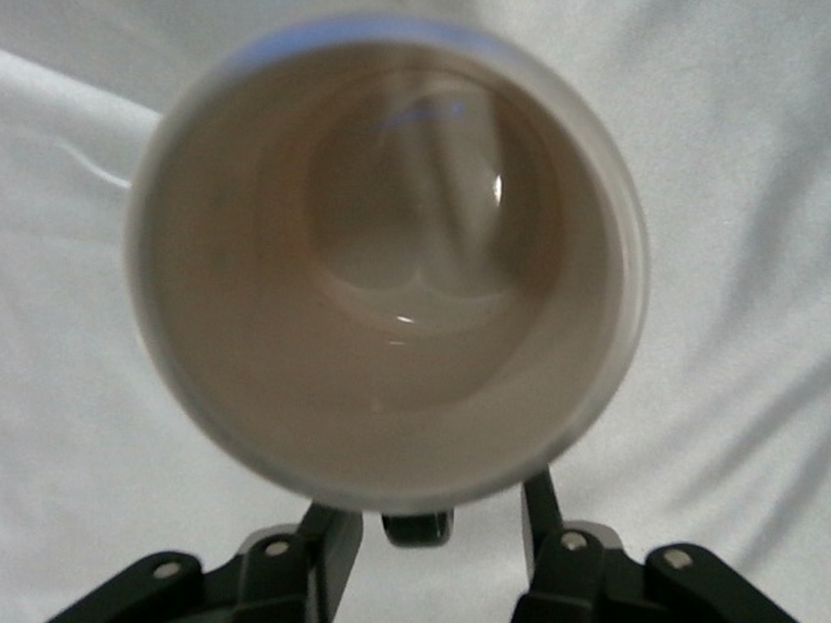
> lateral delta fingertips to the off-white cylindrical mug
left by 1.8 cm
> How much should the hand move up or down, in its own frame, to line up with the off-white cylindrical mug?
up by 6.5 cm
> Would a move to the left bring the gripper in line with the cloth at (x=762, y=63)? Yes or no?
no
> From the tips of the fingers, how far forward along the approach axis is the cloth?
3.1 cm
> What's the along-axis gap between the gripper tips and the off-white cylindrical mug?
2.7 cm
